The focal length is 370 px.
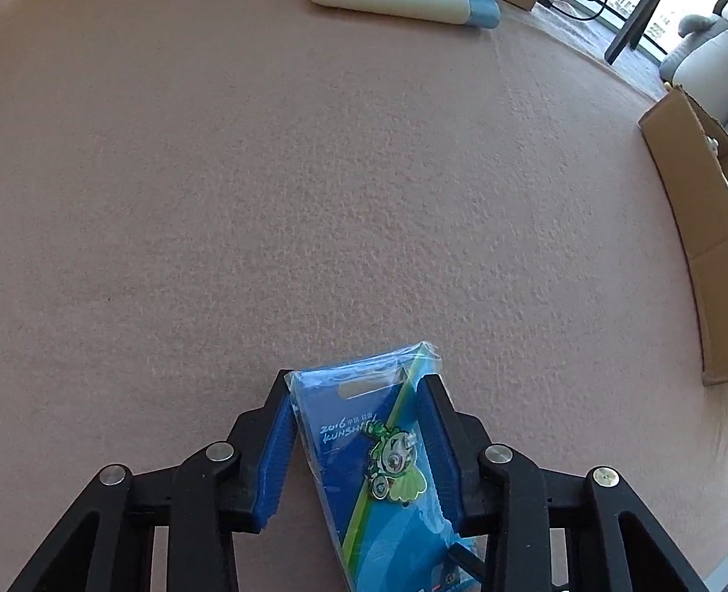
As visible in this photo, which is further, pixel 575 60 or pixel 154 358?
pixel 575 60

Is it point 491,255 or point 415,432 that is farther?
point 491,255

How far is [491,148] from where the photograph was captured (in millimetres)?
187

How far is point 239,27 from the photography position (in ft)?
0.57

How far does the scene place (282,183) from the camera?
150mm

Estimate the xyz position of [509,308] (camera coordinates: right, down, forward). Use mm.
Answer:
(65, 6, 158)

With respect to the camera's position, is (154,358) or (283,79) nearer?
(154,358)

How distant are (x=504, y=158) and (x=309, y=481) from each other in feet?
0.61

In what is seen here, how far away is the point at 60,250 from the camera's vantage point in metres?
0.12

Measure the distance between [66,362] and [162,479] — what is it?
79 mm

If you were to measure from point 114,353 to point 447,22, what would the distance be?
0.29 metres

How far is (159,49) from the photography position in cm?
15.8

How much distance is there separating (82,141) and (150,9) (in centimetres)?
12.9

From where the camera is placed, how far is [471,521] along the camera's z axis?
6.3 cm

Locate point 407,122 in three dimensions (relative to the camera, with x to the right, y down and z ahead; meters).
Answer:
(0.023, -0.090, 0.177)

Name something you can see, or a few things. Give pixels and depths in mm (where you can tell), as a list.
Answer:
- open cardboard box (719,234)
- blue cap (483,10): 205 mm
- pink felt table (236,174): 146 mm
- green mascot pin (392,461): 111 mm

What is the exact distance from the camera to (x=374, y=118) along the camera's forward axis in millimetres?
172

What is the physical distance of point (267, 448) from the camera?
0.08 meters
